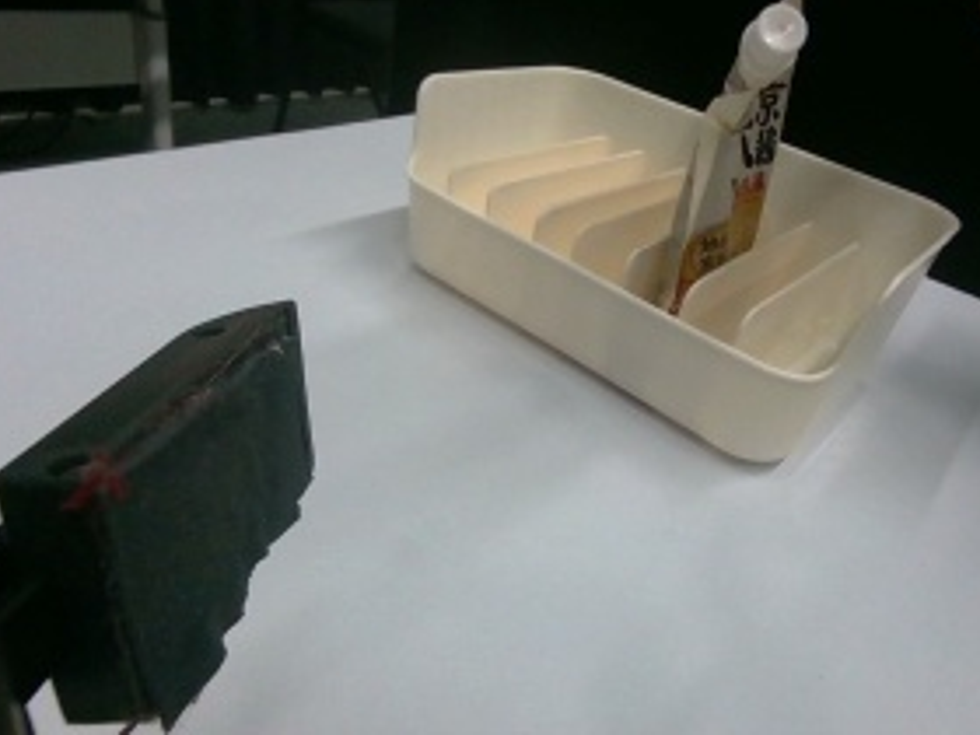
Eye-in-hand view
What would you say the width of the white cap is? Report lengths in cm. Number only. 2.0
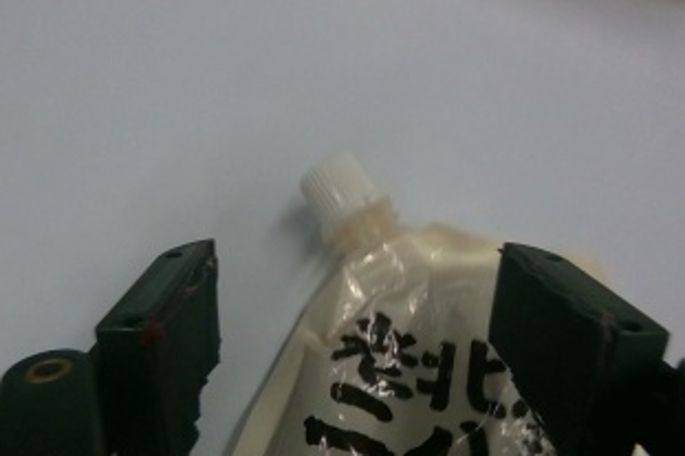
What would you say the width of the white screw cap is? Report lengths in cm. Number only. 1.6
